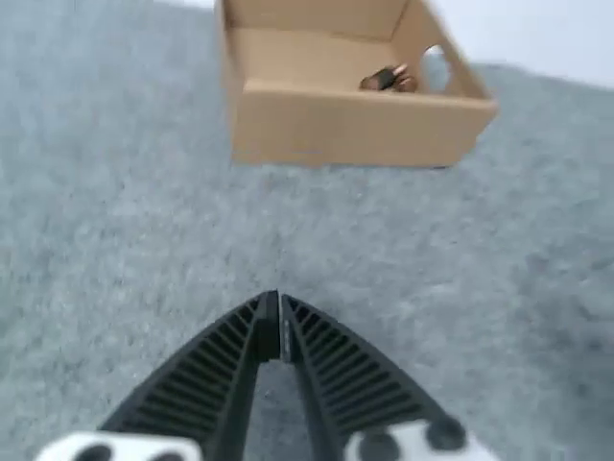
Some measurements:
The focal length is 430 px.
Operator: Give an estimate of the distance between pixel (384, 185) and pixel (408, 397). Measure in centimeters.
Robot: 26.8 centimeters
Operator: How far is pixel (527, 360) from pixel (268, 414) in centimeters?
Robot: 16.9 centimeters
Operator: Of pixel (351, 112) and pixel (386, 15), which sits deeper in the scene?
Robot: pixel (386, 15)
